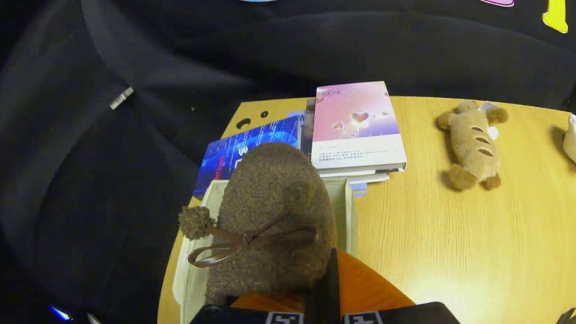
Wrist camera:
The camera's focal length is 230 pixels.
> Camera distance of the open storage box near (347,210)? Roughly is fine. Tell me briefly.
Close to 23 cm.
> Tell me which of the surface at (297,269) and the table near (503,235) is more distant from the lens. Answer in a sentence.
The table near (503,235) is more distant.
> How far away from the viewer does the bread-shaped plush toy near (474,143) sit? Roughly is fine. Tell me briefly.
Roughly 33 cm from the viewpoint.
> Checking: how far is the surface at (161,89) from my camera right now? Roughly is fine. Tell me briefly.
About 72 cm from the camera.
